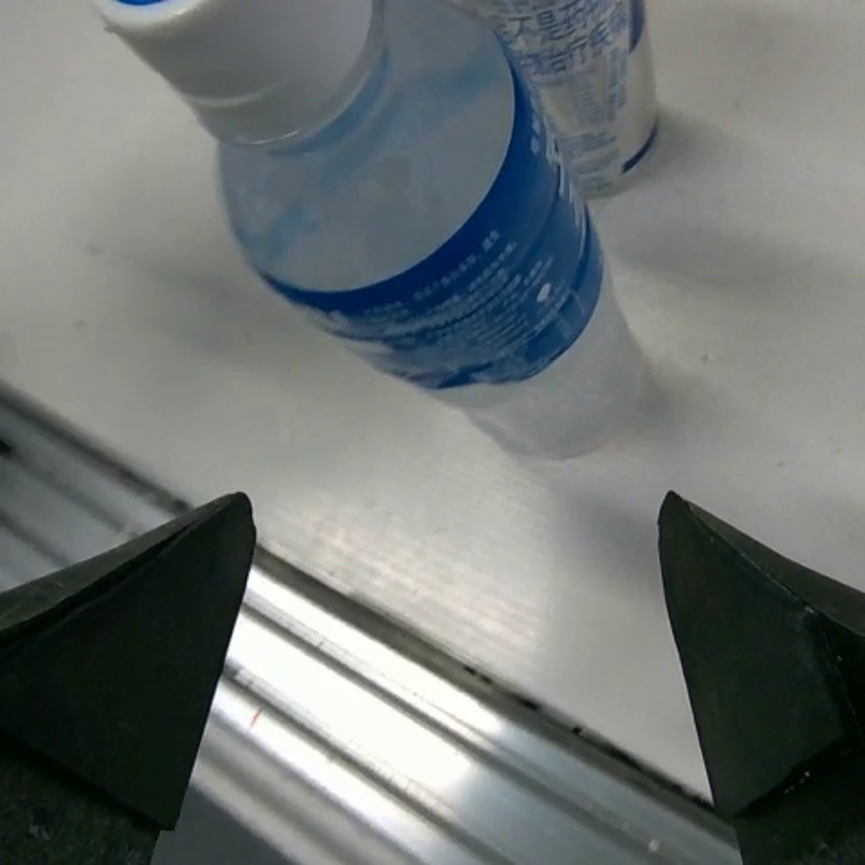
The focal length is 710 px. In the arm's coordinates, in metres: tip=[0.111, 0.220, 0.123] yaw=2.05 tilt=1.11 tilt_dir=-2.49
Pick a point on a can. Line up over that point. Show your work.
Can: pixel (581, 53)
Spot straight below the gripper: (577, 542)
Gap right in the picture ~ 0.024 m
Gap up in the picture ~ 0.136 m
Picture right, in the arm's axes = (cos(yaw), sin(yaw)) = (cos(2.05), sin(2.05)) = (-0.461, 0.887)
Picture up, in the arm's axes = (-sin(yaw), cos(yaw)) = (-0.887, -0.461)
Move = gap right * picture right + gap up * picture up = 0.024 * (-0.461, 0.887) + 0.136 * (-0.887, -0.461) = (-0.132, -0.041) m
Goal = tip + move = (0.111, 0.220) + (-0.132, -0.041) = (-0.021, 0.179) m
Distance to move = sqrt((-0.132)**2 + (-0.041)**2) = 0.138 m
Lined up already (within 0.02 m)? 0.138 >= 0.02, so no
